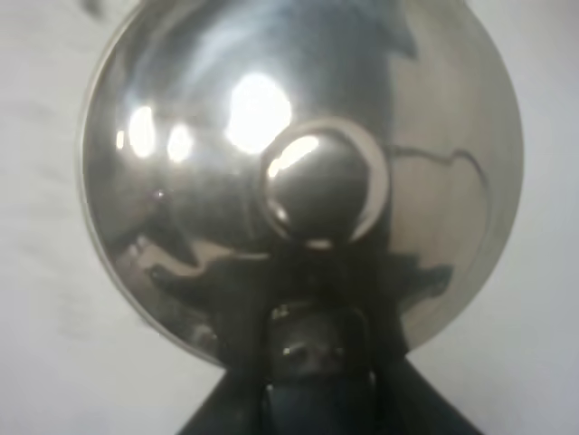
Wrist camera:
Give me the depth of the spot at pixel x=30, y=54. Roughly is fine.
I'd estimate 0.24 m.
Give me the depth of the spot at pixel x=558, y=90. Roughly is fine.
I'd estimate 0.36 m.
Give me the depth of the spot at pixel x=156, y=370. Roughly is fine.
I'd estimate 0.26 m.
